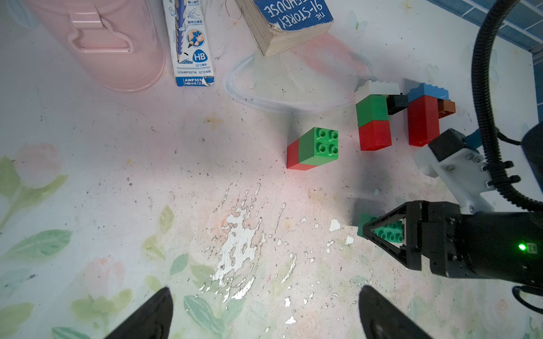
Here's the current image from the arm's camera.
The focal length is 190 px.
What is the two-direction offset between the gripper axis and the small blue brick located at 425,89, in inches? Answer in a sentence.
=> Aligning the claw with the small blue brick located at 425,89 in the gripper's own frame takes 11 inches right and 3 inches up.
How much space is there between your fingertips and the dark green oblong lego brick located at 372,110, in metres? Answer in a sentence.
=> The dark green oblong lego brick located at 372,110 sits 0.31 metres from the gripper's fingertips.
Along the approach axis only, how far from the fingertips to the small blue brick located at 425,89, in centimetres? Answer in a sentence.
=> Depth-wise, along the approach, the small blue brick located at 425,89 lies in front of the fingers by 31 centimetres.
